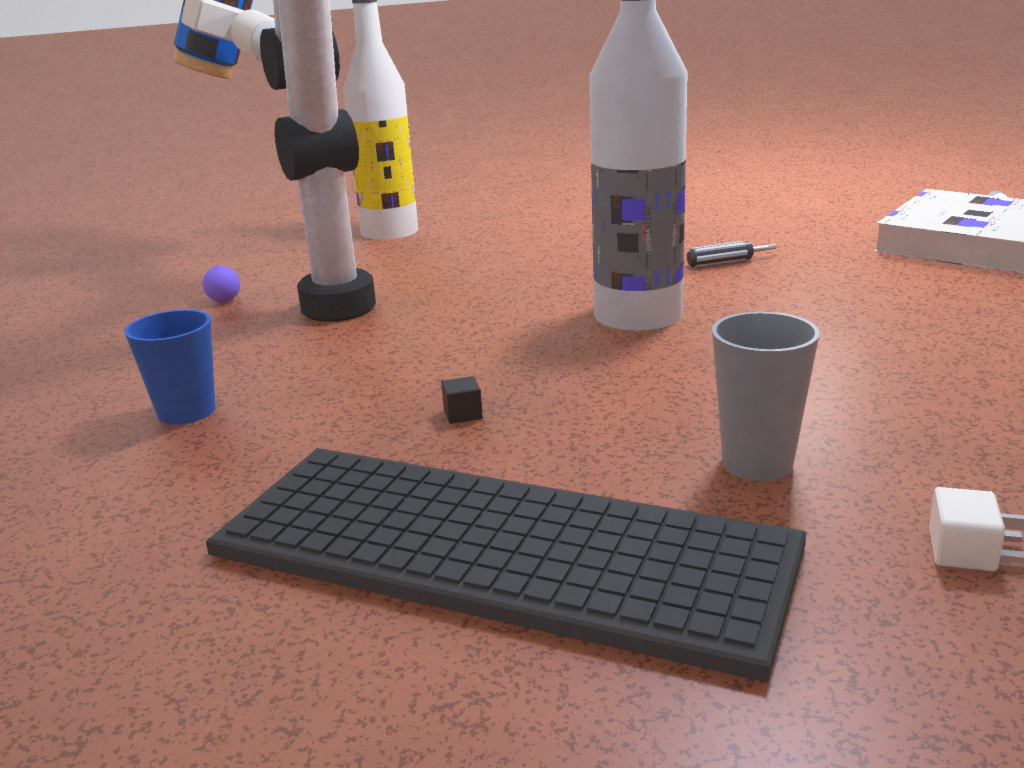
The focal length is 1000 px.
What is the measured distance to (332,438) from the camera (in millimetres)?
790

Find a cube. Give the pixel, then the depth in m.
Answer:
(462, 399), 0.794 m

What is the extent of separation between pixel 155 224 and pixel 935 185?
3.589 feet

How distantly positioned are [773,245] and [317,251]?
510mm

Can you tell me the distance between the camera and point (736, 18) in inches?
140.74

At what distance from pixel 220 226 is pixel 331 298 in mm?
456

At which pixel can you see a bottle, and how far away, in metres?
[379,133], 1.228 metres

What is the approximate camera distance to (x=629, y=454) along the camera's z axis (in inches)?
29.15

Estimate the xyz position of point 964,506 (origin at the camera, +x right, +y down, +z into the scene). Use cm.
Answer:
(27.0, 7.3, 59.5)

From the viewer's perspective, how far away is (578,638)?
0.551m

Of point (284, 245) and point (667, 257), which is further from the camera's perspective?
point (284, 245)

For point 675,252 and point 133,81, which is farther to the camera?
point 133,81

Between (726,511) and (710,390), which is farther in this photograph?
(710,390)

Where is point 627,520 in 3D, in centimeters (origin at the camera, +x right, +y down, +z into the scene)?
(7.3, 8.6, 62.9)

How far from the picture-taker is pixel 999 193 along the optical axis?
1248mm

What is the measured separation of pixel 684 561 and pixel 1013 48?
2460 millimetres

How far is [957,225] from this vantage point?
109.4 centimetres

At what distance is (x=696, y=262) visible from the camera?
1106mm

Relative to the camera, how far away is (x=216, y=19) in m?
1.103
